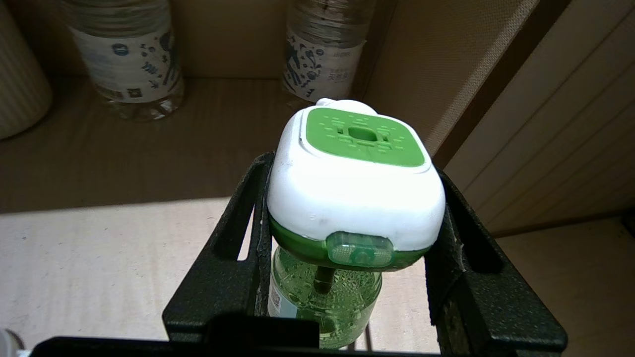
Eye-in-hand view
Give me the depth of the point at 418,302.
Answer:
8.8in.
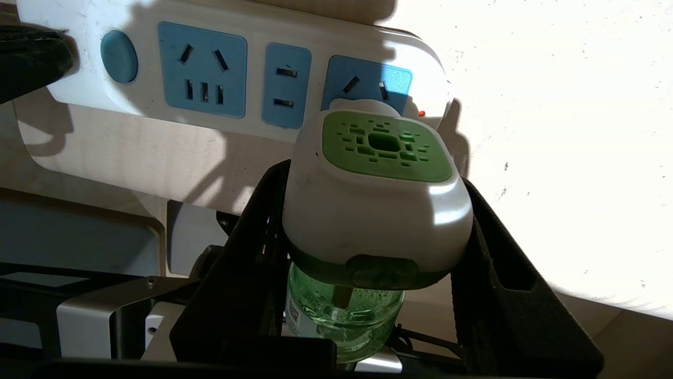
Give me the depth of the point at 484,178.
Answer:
7.5in.
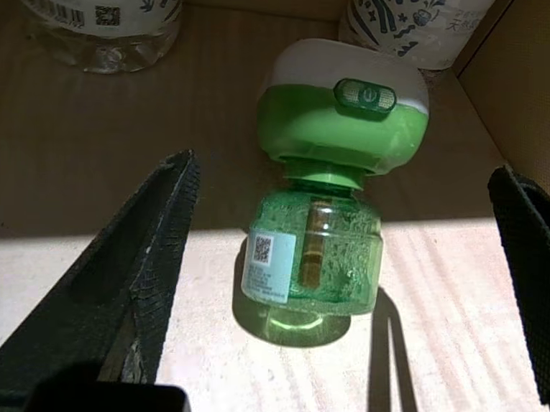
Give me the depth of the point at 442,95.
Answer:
11.3in.
